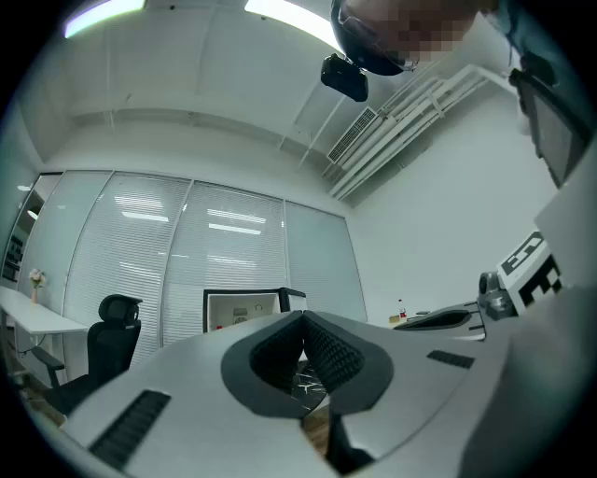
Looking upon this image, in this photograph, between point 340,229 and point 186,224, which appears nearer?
point 186,224

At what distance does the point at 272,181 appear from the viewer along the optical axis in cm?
184.9

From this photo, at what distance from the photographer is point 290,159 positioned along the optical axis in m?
2.263

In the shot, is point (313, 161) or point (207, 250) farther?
point (313, 161)

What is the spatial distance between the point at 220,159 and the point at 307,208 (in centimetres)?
138.5

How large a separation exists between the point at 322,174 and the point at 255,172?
4.144 ft

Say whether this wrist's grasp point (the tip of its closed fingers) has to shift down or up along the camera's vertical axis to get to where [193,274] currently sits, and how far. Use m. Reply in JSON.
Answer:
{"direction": "down", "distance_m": 0.236}

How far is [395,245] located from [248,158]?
2.369 m

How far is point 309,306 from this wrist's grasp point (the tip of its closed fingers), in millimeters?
1399

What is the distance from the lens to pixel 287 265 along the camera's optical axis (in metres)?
1.446

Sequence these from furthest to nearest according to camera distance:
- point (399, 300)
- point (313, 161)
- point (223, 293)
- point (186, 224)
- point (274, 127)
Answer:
1. point (313, 161)
2. point (274, 127)
3. point (399, 300)
4. point (186, 224)
5. point (223, 293)

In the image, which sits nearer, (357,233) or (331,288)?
(331,288)

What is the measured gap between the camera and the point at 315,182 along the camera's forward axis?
231.2 centimetres

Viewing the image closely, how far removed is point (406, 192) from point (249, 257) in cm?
211.2

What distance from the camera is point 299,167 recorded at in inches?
88.56

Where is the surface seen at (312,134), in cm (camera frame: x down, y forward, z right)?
(-171.5, 197.5, 18.3)

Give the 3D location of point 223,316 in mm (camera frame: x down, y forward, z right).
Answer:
(483, 759, -486)

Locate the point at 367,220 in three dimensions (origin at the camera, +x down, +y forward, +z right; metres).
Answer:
(-0.309, 2.089, 1.059)

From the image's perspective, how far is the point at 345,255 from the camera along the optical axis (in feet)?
6.320

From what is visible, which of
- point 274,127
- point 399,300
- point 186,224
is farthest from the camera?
point 274,127

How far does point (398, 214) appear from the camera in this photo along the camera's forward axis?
5.463ft

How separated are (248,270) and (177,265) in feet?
2.053

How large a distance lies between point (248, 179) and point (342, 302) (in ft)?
6.322

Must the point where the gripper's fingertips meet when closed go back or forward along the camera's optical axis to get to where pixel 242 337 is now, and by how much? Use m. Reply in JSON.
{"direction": "back", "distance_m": 0.044}

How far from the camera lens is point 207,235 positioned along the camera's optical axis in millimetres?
1184

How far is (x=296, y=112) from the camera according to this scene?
1.653m

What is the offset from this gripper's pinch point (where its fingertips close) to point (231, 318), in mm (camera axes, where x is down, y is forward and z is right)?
(447, 669, -447)
